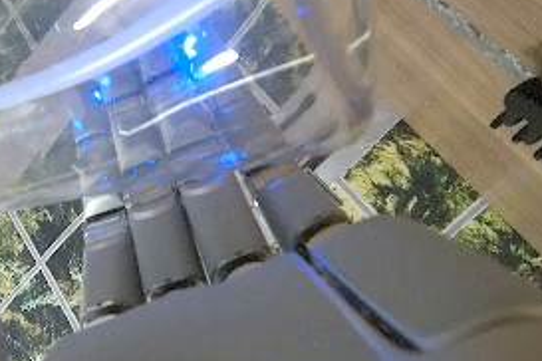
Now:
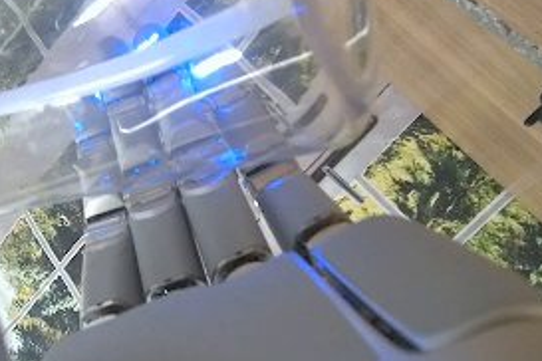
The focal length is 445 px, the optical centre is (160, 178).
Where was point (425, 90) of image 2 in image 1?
[405, 95]
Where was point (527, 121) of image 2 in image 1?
[493, 124]
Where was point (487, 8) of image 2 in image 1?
[457, 12]
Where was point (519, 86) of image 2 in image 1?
[488, 90]
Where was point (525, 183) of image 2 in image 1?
[499, 190]
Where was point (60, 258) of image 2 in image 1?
[41, 253]
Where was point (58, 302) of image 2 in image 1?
[38, 297]
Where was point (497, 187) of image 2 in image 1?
[473, 193]
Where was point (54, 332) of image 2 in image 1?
[33, 327]
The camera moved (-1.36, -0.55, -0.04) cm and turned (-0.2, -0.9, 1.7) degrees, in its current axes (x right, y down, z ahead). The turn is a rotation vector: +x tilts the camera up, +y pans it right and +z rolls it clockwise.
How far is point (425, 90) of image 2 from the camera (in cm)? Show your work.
In image 1: (405, 95)
Lens distortion: small, but non-square pixels can throw off triangulation
Depth ≈ 43.4 cm
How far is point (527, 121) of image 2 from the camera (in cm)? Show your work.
In image 1: (493, 124)
Lens distortion: small
With the camera's turn undone = (493, 124) rotated by (0.2, 0.9, -1.7) degrees = (502, 112)
Disparity in x = 502 - 527 = -25 px
Pixels from centre = 502 - 160 = 342 px
Depth = (focal length × move right - pixels from centre × move ahead) / disparity = (445 × (-1.36) - 342 × (-0.04)) / (-25) = (-605.2 - (-13.68)) / (-25) = -591.52 / (-25) = 23.7 cm
